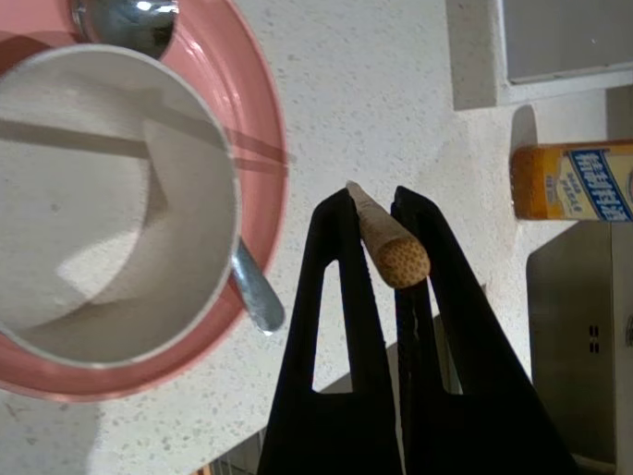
**Question:** Which of these is closer to the viewer: pixel [628, 470] or pixel [127, 162]?
**Answer:** Pixel [127, 162]

**Question:** Depth reading at the cream bowl at [76, 200]?
**Answer:** Roughly 255 mm

**Question:** distance from camera to pixel [266, 237]?
**Answer:** Roughly 311 mm

**Question:** Check whether the distance from the camera to pixel [101, 249] exceeds 120 mm. (yes/no)
**Answer:** Yes

**Question:** Of pixel [145, 374] and pixel [357, 159], which sits deeper in the scene?
**Answer:** Pixel [357, 159]

**Question:** What is the depth value of pixel [48, 177]?
**Answer:** Roughly 245 mm

